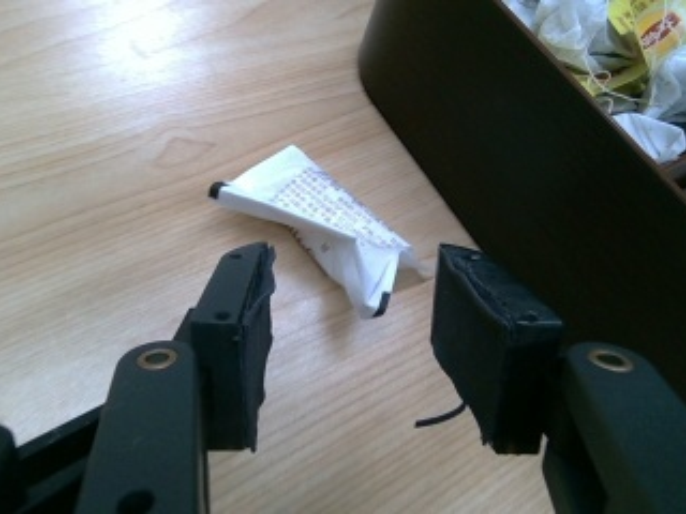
**Question:** Depth reading at the small white packet at (x=326, y=223)? (in centimeters) A rough figure will do. Format: JSON
**Answer:** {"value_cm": 13}

**Question:** Let me know the depth of the point at (x=305, y=195). (in centimeters) A rough figure will do. Format: JSON
**Answer:** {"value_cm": 14}

**Question:** Which object, the point at (x=155, y=163) or the point at (x=359, y=283), has more distance to the camera? Format: JSON
**Answer:** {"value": "point at (x=155, y=163)"}

**Question:** Report the depth value at the point at (x=446, y=395). (in centimeters) A rough figure will do. Format: JSON
**Answer:** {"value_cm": 14}

**Question:** Give an estimate of the distance between the point at (x=446, y=395) and the small white packet at (x=326, y=223). (in centimeters) A rough figure will do. Format: JSON
**Answer:** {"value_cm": 6}

